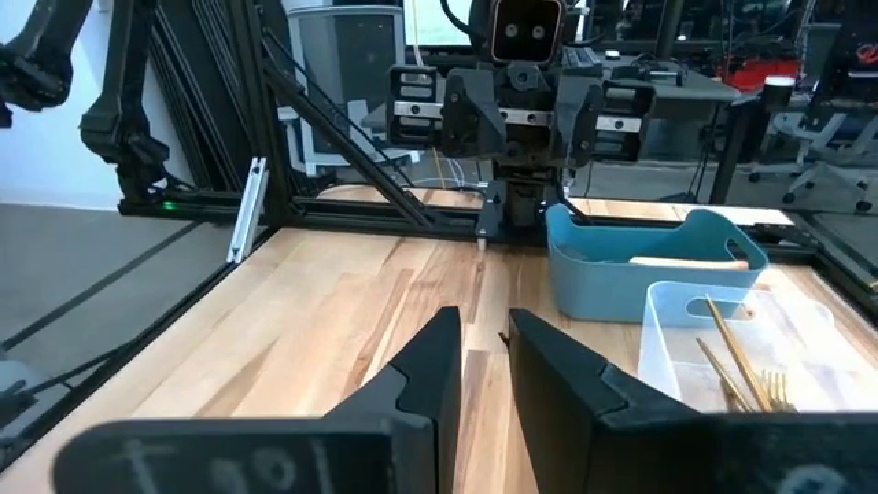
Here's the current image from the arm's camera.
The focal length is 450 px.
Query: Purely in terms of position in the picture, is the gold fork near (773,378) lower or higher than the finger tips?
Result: Lower
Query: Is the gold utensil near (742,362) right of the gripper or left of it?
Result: Right
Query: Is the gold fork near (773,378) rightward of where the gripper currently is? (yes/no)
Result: Yes
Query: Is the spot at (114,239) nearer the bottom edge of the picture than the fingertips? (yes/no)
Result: No
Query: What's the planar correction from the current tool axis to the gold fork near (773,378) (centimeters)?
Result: Right: 27.4 centimeters; down: 18.8 centimeters
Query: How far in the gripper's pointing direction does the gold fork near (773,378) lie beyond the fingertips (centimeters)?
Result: 22.6 centimeters
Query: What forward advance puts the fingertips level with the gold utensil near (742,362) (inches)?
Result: 8.1 inches
